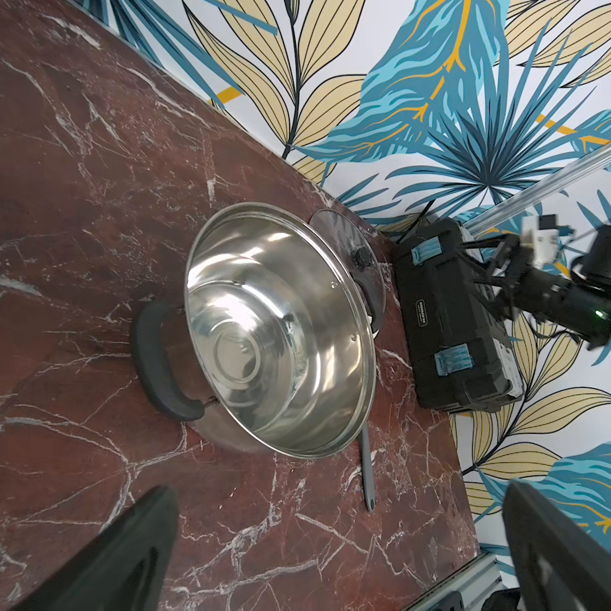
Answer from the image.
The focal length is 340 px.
how far forward along the approach axis is the stainless-steel pot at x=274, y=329 relative to the finger tips
Give it in centimeters. 35.6
Give the horizontal offset in the image from the fingertips to the stainless-steel pot. Give it in centimeters. Positive means right. -9.2
